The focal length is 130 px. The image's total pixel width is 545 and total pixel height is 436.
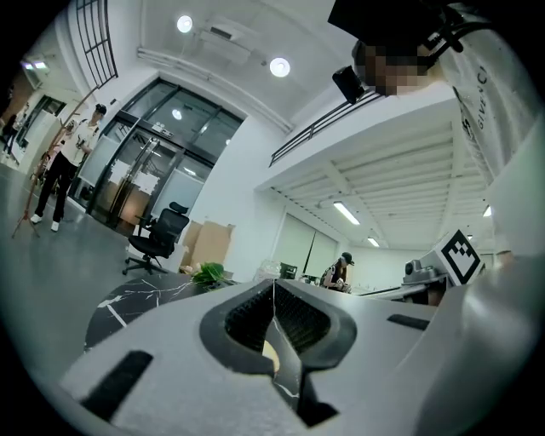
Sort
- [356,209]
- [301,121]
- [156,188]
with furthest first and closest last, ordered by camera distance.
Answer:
[301,121], [356,209], [156,188]

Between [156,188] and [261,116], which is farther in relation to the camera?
[261,116]

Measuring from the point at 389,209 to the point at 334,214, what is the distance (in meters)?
1.641

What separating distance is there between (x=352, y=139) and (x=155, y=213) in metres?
3.918

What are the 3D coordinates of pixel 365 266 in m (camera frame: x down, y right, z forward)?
(2.117, 3.922, 4.577)

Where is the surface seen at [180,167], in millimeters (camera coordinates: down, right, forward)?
(-1241, -2290, 2675)

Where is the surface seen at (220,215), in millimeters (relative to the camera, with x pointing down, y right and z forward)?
(-52, -1240, 2869)

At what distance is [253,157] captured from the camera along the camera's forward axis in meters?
3.375

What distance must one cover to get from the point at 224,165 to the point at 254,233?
6.222 feet

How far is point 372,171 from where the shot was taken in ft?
5.995

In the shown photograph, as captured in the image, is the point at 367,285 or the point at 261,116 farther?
the point at 367,285

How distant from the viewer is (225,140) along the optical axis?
3.279 meters

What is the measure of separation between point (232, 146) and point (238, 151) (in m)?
0.196

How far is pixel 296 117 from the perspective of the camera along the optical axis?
3497mm

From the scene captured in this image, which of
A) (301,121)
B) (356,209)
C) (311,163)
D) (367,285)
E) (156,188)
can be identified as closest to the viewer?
(311,163)

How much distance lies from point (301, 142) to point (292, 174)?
3.141ft

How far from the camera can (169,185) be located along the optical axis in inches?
99.53

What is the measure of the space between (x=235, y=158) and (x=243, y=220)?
64.68 inches

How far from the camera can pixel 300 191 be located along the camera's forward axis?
10.946 ft

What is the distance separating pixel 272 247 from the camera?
11.765ft

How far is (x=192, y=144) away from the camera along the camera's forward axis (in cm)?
272.6

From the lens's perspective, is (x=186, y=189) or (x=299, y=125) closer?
(x=186, y=189)

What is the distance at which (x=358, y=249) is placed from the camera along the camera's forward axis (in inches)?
201.47
